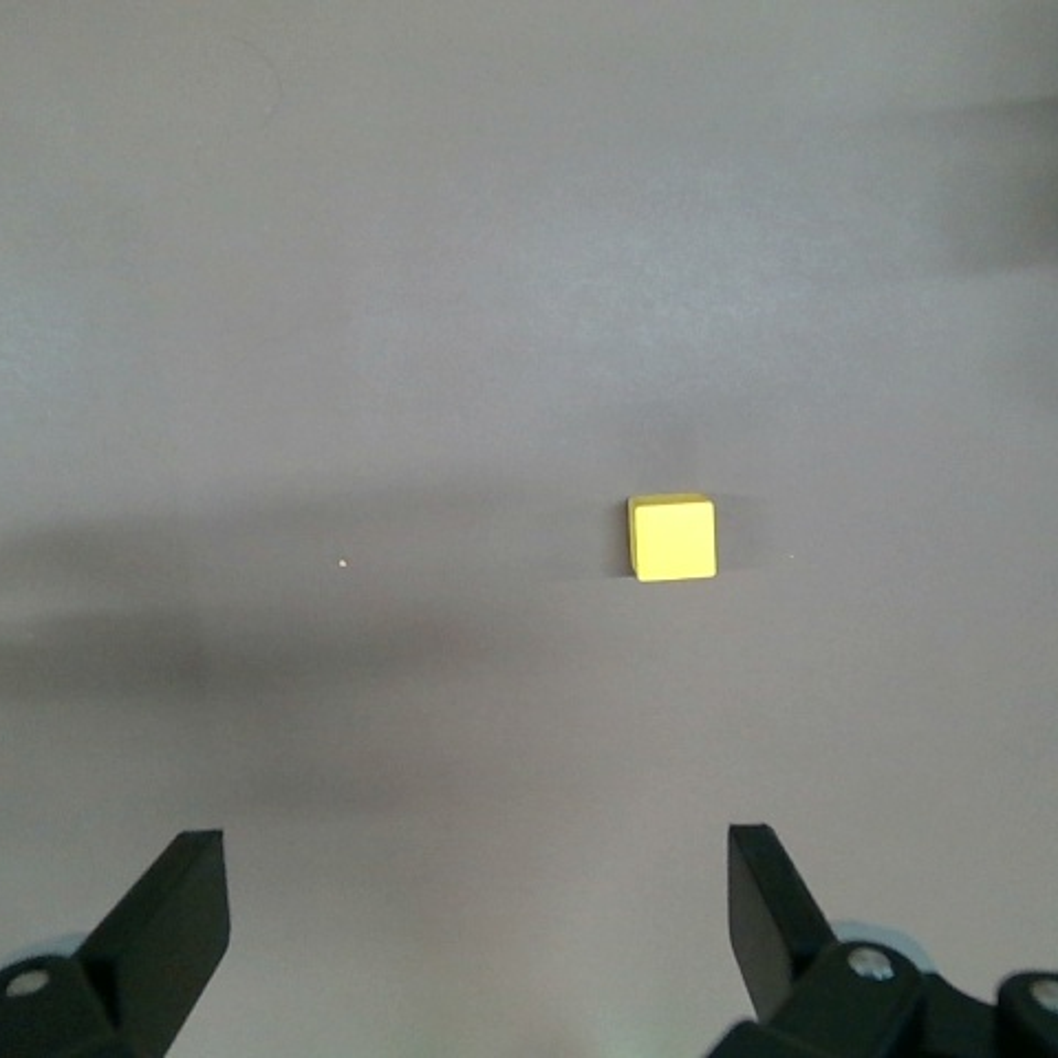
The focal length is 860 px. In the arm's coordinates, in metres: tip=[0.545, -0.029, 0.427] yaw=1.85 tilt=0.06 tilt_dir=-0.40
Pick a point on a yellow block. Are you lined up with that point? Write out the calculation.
Yellow block: pixel (673, 527)
Going straight down, the gripper lands at: (537, 516)
Error right in the picture ≈ 0.087 m
Error up in the picture ≈ -0.001 m
Picture right, in the arm's axes = (cos(yaw), sin(yaw)) = (cos(1.85), sin(1.85)) = (-0.276, 0.961)
Picture up, in the arm's axes = (-sin(yaw), cos(yaw)) = (-0.961, -0.276)
Move = error right · picture right + error up · picture up = 0.087 · (-0.276, 0.961) + (-0.001) · (-0.961, -0.276) = (-0.023, 0.084) m
Goal = tip + move = (0.545, -0.029) + (-0.023, 0.084) = (0.522, 0.055) m
Distance to move = √((-0.023)² + 0.084²) = 0.087 m
Lined up (within 0.02 m)? 0.087 ≥ 0.02, so no
